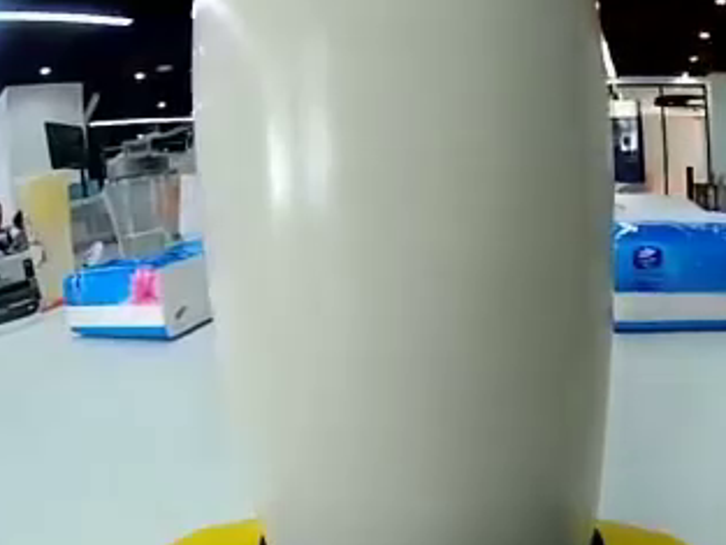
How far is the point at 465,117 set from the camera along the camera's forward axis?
53 millimetres

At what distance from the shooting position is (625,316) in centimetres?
26.6

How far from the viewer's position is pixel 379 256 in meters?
0.056

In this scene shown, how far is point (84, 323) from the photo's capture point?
14.96 inches

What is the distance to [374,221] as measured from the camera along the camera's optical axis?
0.055 metres

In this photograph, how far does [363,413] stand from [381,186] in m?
0.028

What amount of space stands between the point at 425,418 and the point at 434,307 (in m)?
0.014

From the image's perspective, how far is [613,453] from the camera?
158mm

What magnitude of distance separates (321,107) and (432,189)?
16 mm

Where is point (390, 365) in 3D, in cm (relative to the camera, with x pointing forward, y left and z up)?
(5.8, -0.3, -1.1)

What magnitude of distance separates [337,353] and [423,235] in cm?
1.8

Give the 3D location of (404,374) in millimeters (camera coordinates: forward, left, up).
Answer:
(58, -5, -12)

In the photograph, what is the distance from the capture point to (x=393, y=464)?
0.198 feet

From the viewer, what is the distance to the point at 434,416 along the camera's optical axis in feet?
0.191

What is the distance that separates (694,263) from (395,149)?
0.270m

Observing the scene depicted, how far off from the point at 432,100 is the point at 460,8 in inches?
0.48

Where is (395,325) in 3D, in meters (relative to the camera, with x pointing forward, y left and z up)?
(0.057, -0.004, -0.006)

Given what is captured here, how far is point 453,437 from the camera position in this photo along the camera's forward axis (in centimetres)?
5.9
